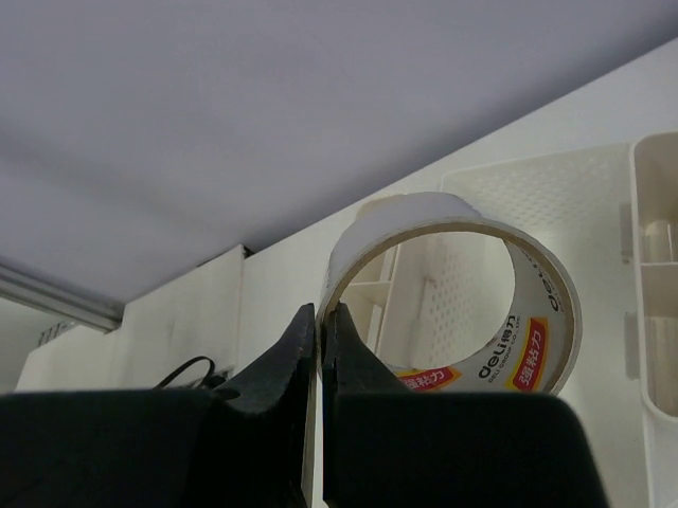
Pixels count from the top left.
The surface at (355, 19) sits 35.1 cm from the camera.
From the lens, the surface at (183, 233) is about 56.9 cm away.
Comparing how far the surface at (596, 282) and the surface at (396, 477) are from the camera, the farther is the surface at (596, 282).
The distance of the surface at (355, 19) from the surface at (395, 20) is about 3.4 cm.
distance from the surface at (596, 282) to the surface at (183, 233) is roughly 48.4 cm
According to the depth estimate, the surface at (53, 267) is 61.1 cm from the camera.
